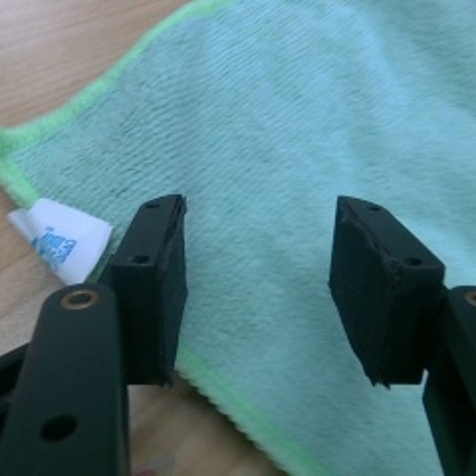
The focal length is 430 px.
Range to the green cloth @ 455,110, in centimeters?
~16.0 cm
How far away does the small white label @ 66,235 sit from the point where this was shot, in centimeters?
~10.0 cm
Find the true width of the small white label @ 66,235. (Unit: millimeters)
~14 mm
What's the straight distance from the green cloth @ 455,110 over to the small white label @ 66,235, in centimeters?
~14.5 cm
